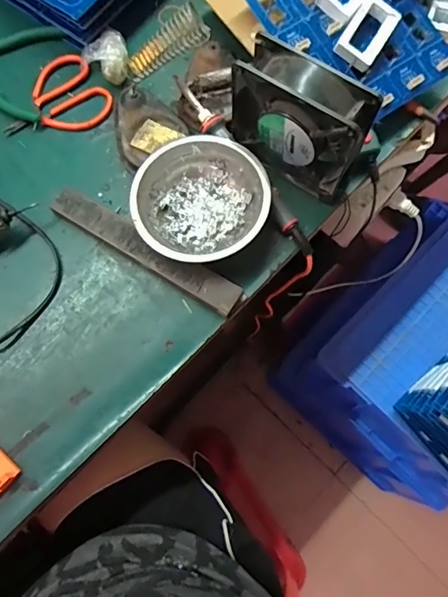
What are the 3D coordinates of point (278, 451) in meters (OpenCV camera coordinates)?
(0.147, 0.412, 1.186)

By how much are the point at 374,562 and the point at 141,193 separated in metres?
1.220

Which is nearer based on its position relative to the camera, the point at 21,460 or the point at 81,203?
the point at 21,460

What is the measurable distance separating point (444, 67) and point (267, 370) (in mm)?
855

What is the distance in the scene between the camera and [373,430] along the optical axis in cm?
84.0

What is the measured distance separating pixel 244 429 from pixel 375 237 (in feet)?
2.010

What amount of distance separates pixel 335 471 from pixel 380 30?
1.032 m

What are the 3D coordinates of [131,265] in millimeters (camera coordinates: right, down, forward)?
(-91, -32, 437)

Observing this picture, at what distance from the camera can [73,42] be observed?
516mm

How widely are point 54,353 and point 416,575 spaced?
121.0cm

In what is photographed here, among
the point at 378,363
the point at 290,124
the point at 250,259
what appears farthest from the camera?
the point at 378,363

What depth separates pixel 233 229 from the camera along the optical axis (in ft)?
1.427

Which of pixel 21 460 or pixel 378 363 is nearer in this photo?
pixel 21 460

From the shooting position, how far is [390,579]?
3.854 feet

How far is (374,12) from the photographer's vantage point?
43.9cm

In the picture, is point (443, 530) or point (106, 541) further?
point (443, 530)

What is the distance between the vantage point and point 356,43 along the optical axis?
439 mm

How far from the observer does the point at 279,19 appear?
1.466 feet

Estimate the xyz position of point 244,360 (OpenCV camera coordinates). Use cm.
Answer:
(5.6, 16.8, 120.1)

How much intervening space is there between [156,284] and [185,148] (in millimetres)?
137

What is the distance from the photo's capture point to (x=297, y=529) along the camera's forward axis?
112.4cm

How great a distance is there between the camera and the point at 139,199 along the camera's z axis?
42.5 centimetres

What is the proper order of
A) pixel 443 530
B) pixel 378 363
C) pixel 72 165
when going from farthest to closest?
pixel 443 530, pixel 378 363, pixel 72 165
